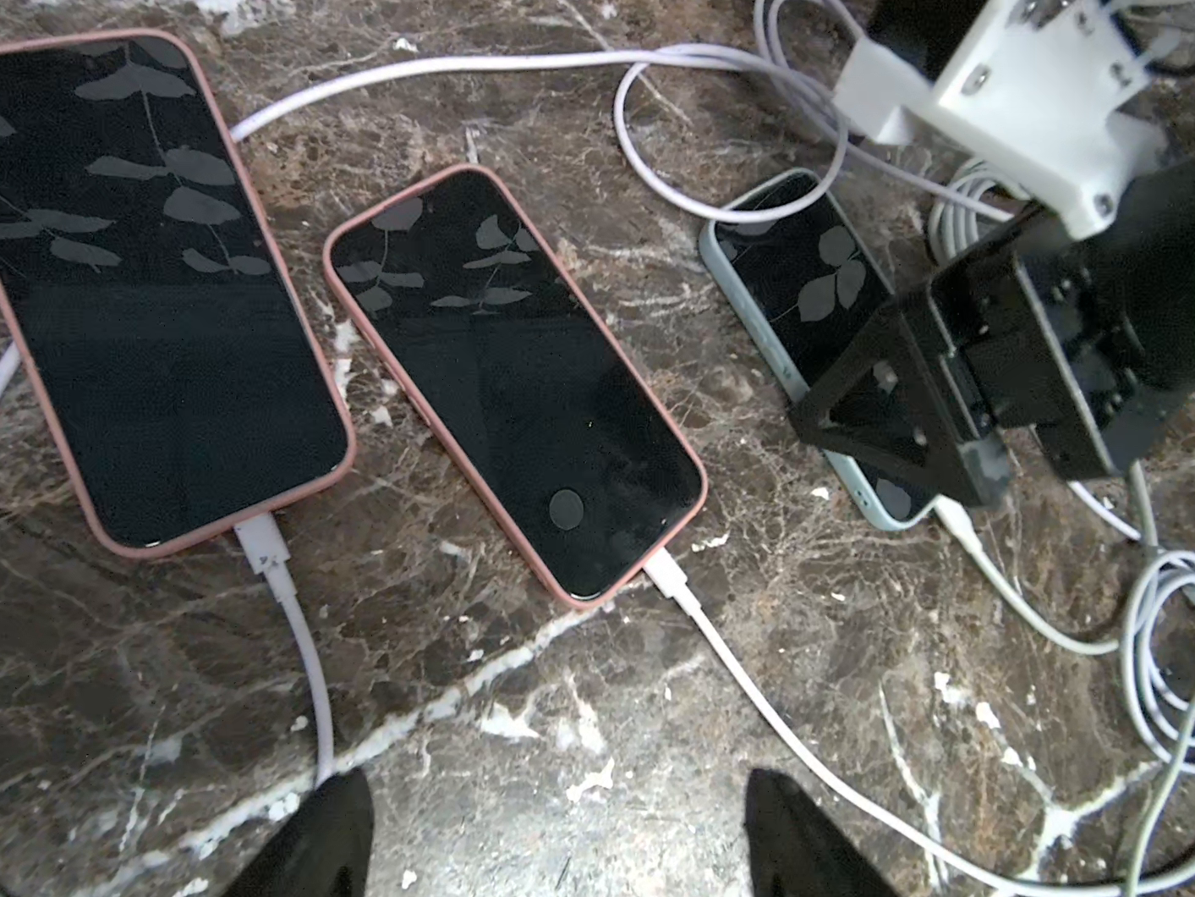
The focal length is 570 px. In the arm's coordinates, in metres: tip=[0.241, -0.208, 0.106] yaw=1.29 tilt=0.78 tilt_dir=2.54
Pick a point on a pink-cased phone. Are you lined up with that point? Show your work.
Pink-cased phone: at (330, 478)
Where the gripper would land if it went straight down: (467, 723)
Error right in the picture: about -0.047 m
Error up in the picture: about 0.071 m
Picture right, in the arm's axes = (cos(yaw), sin(yaw)) = (cos(1.29), sin(1.29)) = (0.277, 0.961)
Picture up, in the arm's axes = (-sin(yaw), cos(yaw)) = (-0.961, 0.277)
Move = error right * picture right + error up * picture up = -0.047 * (0.277, 0.961) + 0.071 * (-0.961, 0.277) = (-0.081, -0.025) m
Goal = tip + move = (0.241, -0.208) + (-0.081, -0.025) = (0.160, -0.233) m
Length of the move = sqrt((-0.081)^2 + (-0.025)^2) = 0.085 m
Lined up (within 0.02 m)? 0.085 >= 0.02, so no
